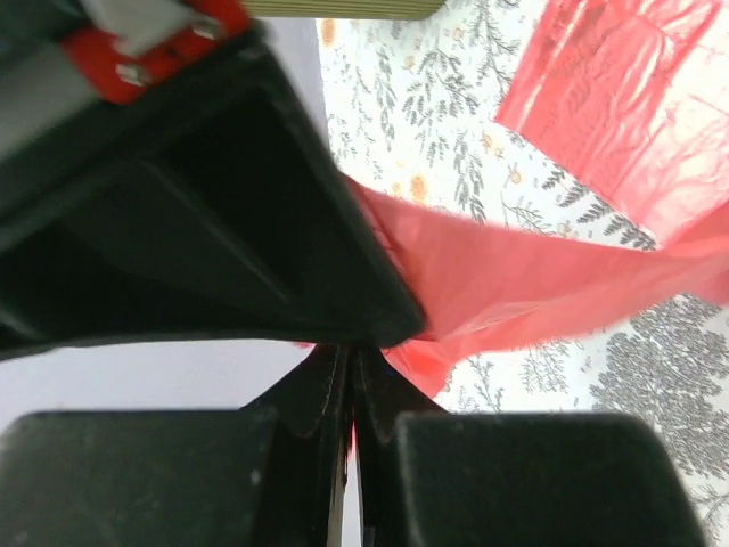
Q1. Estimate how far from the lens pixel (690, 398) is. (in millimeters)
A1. 266 millimeters.

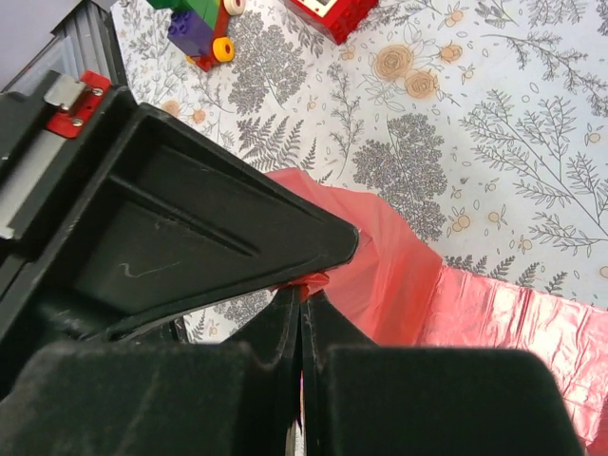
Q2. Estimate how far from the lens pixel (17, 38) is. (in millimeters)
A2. 639 millimeters.

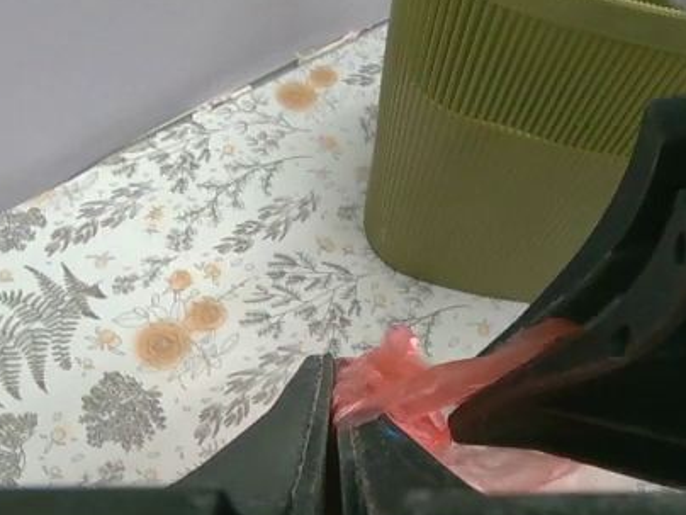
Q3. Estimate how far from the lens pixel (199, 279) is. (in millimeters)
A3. 543 millimeters.

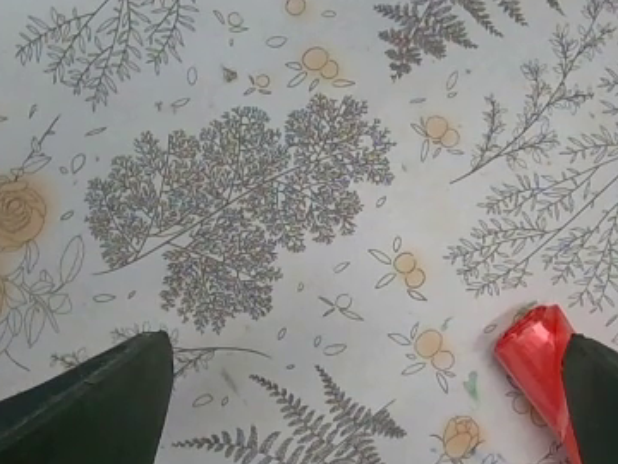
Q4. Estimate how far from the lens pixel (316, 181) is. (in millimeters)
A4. 293 millimeters.

